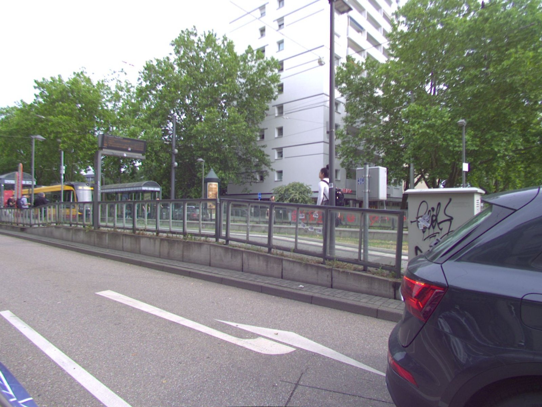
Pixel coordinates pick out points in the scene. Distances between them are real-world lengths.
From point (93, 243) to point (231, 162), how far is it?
87.8 feet

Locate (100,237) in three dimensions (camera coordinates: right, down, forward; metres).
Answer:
(-5.48, 1.05, 10.75)

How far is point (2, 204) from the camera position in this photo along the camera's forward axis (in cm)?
2063

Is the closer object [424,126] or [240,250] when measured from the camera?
[240,250]

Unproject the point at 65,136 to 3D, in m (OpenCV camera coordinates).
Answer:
(-23.44, -7.40, 38.12)

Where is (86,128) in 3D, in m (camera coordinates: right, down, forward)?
(-22.51, -8.96, 40.88)

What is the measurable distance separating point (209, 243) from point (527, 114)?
29187mm

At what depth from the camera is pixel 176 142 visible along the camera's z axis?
146 feet

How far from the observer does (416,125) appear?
2471 cm

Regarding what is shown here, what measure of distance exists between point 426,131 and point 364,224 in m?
22.1

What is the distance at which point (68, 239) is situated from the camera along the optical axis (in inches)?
495

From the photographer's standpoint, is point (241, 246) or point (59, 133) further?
point (59, 133)

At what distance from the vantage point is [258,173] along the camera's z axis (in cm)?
4177

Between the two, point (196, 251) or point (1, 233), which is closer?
point (196, 251)

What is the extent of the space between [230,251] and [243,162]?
4164 centimetres

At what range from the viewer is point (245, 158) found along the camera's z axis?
47.6m

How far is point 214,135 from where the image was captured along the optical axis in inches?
1599

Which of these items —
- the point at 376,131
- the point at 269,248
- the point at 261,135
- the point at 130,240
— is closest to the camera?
the point at 269,248

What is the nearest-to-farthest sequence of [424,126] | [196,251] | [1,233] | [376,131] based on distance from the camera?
[196,251], [1,233], [424,126], [376,131]

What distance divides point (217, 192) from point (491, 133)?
2322 cm

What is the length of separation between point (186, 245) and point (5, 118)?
59.3 meters

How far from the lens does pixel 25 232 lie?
16.2m

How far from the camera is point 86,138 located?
39014 millimetres
